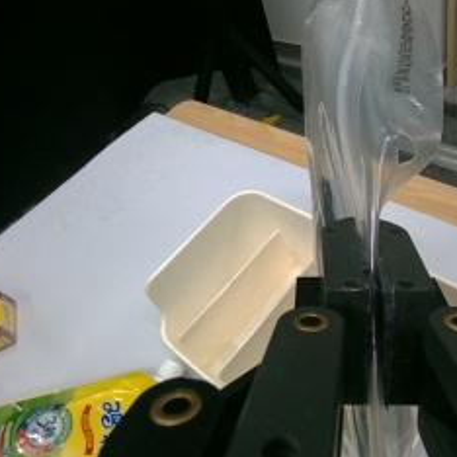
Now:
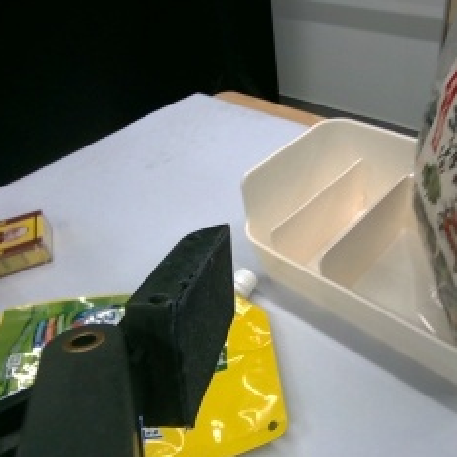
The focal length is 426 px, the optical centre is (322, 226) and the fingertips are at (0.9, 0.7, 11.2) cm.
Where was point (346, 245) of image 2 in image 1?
[248, 349]
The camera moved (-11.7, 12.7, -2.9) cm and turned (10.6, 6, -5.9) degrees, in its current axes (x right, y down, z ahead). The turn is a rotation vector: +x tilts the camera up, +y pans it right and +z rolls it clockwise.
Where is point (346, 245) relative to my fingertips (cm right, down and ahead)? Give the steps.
In image 1: (248, 349)
Lens distortion: small
Without the rotation = (248, 349) rotated by (-10.6, -6, 5.9) degrees = (176, 433)
Parallax in y = 433 - 245 = 188 px
Pixels from centre = 433 - 226 = 207 px
Depth = (focal length * move down - pixels from centre * move ahead) / parallax = (426 * 12.7 - 207 * (-2.9)) / 188 = (5410.2 - (-600.3)) / 188 = 6010.5 / 188 = 32.0 cm
Right of the camera = (x - centre x) * depth / focal length = (346 - 322) * 32.0 / 426 = 1.8 cm
Down from the camera = (y - centre y) * depth / focal length = (245 - 226) * 32.0 / 426 = 1.4 cm
From the fingertips = (right, down, depth) - fingertips = (1.8, 1.4, 32.0) - (0.9, 0.7, 11.2) = (0.9, 0.7, 20.8) cm
Between the fingers? no
